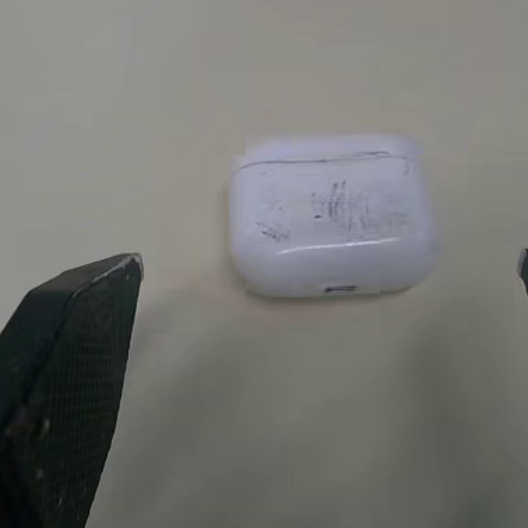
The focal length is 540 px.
(1) For the white plastic earbud case, is its width over 2 centimetres? Yes or no?
Solution: yes
(2) Distance of the white plastic earbud case from the lens? Round it. Write numbers in words.
Solution: twelve centimetres
